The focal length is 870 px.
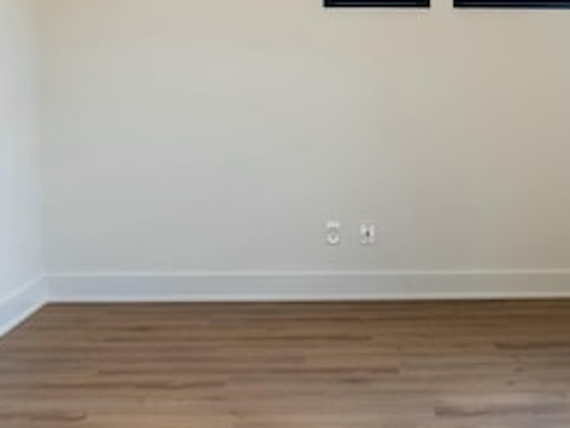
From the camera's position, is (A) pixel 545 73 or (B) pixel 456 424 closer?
(B) pixel 456 424

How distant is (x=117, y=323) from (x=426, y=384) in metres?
1.82

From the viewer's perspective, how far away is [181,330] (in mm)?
4566

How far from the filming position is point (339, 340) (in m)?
4.30

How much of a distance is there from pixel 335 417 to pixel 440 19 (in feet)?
8.27

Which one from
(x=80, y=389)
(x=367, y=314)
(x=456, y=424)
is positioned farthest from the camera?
(x=367, y=314)

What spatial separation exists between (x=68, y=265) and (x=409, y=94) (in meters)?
2.17

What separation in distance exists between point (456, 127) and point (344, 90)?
0.68m

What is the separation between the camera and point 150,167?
5133 mm

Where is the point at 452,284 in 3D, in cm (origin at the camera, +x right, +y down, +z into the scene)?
(98, 41, 506)

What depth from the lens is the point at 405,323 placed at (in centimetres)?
454

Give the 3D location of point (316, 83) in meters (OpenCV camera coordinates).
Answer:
(0.18, -0.75, 4.98)

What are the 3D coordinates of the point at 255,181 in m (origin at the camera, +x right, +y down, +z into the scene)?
(-0.16, -0.19, 5.08)

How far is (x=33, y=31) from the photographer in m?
5.04

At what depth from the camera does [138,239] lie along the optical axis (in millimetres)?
5196

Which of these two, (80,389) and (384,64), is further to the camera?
(384,64)

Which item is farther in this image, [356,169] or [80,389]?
[356,169]

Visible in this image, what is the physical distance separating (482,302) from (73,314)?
223cm

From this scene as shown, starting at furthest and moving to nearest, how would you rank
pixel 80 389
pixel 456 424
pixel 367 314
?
pixel 367 314
pixel 80 389
pixel 456 424

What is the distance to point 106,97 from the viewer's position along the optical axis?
5110 mm

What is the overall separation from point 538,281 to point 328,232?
1.26 m

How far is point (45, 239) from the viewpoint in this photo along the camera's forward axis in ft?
17.2

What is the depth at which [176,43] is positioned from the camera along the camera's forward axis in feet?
16.5
